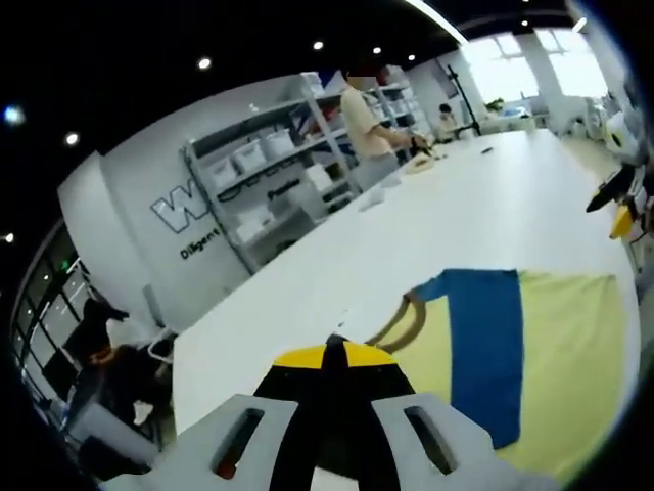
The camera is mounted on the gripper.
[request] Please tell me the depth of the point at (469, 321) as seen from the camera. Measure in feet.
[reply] 0.9 feet.
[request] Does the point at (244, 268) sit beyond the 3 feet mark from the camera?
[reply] Yep.
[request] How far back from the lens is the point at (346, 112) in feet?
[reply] 4.5 feet.
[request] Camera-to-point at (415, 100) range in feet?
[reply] 12.6 feet.
